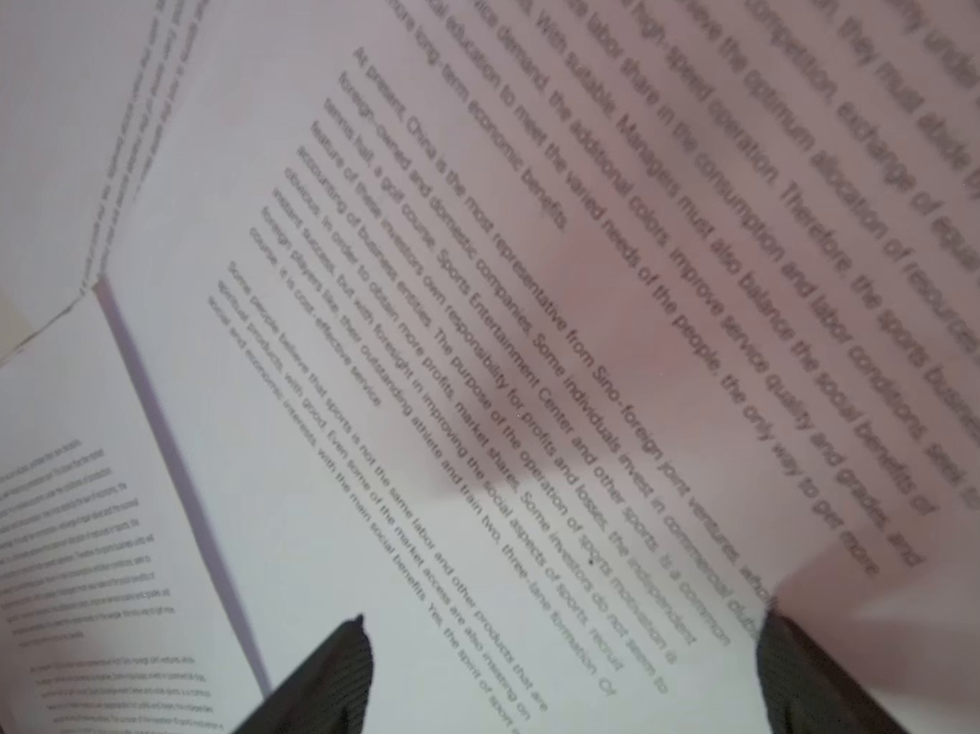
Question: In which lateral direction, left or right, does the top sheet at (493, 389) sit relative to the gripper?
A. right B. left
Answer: B

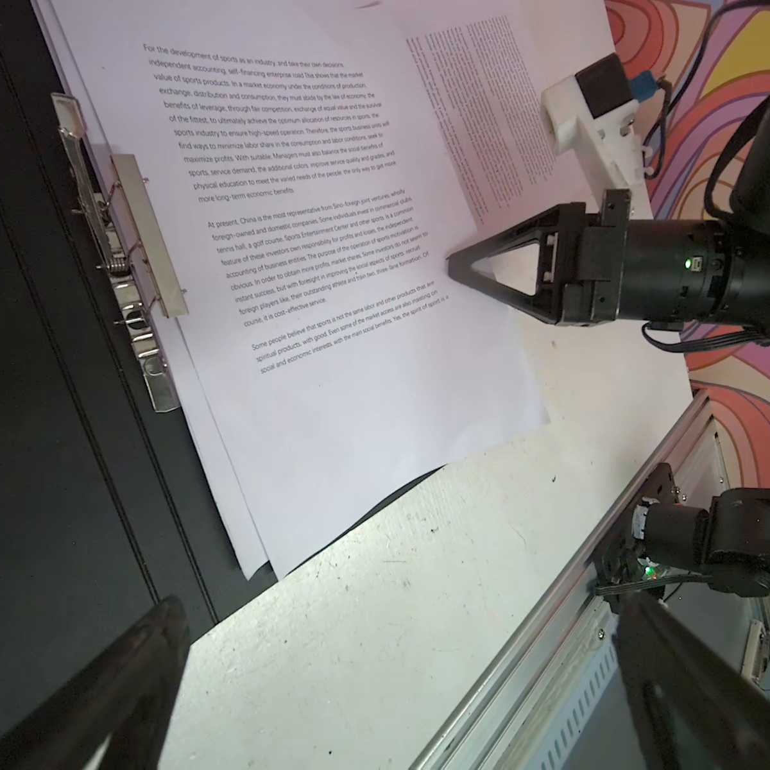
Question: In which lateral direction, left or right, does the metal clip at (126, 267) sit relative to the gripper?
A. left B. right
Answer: A

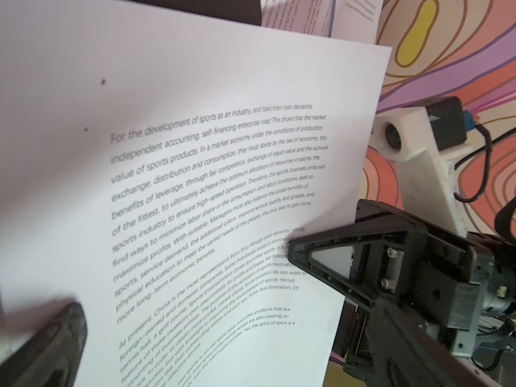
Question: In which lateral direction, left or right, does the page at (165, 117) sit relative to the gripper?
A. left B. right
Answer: A

